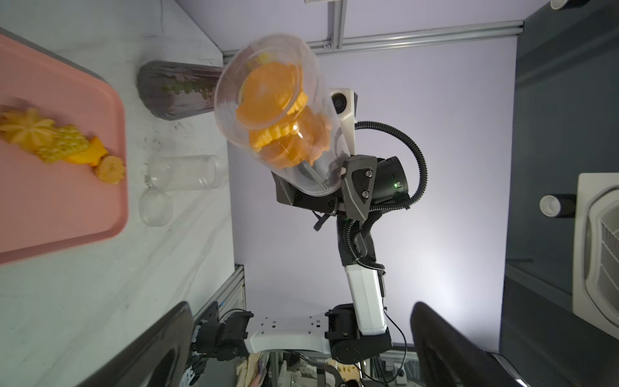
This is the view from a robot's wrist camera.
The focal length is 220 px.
Need depth of the point at <440, 344> from the camera.
A: 0.046 m
B: 0.027 m
C: 0.130 m
D: 0.077 m
D
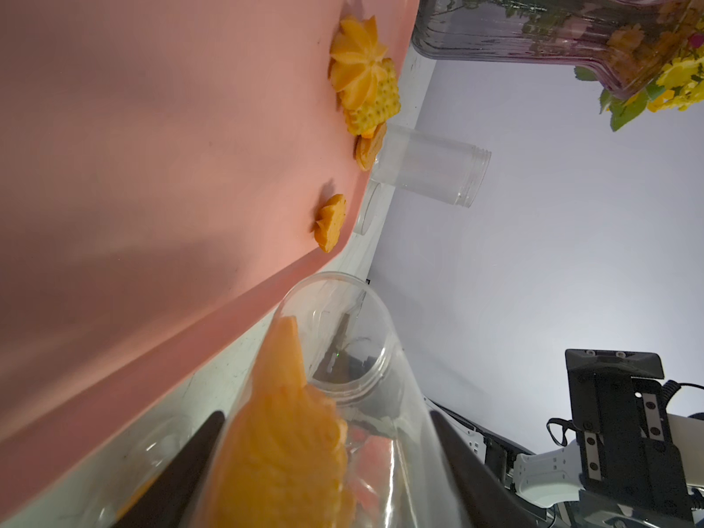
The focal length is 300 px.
Need depth of the point at <669, 471> from the camera.
A: 0.547 m
B: 1.096 m
C: 0.273 m
C
